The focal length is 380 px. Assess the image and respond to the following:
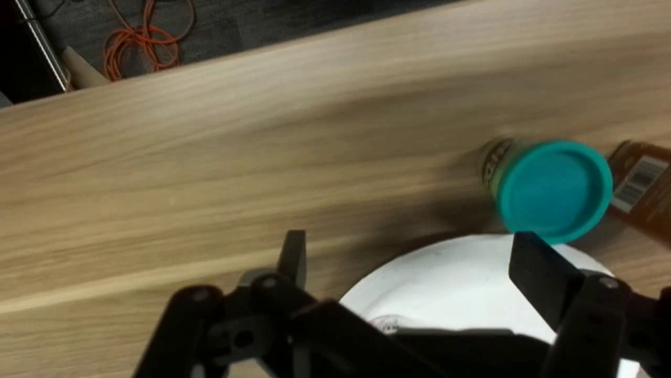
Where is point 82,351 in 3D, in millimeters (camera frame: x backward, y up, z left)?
(-282, -117, 186)

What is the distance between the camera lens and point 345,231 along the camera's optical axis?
0.809ft

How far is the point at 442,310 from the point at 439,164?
0.339 feet

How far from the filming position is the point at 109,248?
0.254 meters

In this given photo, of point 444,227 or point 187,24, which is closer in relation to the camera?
point 444,227

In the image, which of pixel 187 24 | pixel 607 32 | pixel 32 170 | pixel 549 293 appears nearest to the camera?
pixel 549 293

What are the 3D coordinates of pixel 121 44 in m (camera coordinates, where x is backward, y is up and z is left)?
(-1.238, 0.471, 0.693)

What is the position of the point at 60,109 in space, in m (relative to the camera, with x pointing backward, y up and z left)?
(-0.225, 0.048, 0.162)

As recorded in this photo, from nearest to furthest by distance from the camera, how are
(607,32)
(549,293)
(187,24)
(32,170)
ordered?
(549,293), (607,32), (32,170), (187,24)

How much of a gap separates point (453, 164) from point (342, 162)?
0.067 m

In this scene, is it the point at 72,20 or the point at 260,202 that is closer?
the point at 260,202

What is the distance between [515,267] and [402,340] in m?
0.085

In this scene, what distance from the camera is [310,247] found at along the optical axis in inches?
9.87

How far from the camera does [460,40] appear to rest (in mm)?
208

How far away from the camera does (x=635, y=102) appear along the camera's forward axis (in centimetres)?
21.6

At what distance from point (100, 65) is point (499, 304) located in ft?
4.669

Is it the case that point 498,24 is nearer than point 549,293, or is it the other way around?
point 549,293

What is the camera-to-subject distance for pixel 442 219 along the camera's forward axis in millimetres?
242

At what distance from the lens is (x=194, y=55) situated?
124.5 cm

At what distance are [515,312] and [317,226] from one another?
0.148 m

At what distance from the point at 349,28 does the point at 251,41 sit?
1.129 m

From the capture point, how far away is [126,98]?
22.2 centimetres

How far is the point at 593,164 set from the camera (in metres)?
0.172
